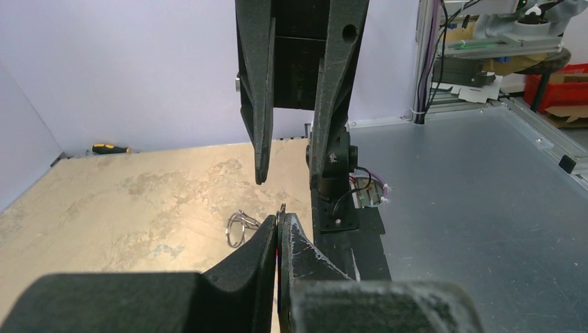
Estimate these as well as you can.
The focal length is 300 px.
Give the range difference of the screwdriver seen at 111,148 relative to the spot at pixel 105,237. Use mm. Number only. 287
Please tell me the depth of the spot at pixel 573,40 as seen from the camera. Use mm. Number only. 1863
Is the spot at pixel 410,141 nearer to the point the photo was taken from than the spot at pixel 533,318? No.
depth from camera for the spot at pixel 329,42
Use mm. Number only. 153
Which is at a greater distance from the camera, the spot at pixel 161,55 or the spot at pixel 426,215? spot at pixel 161,55
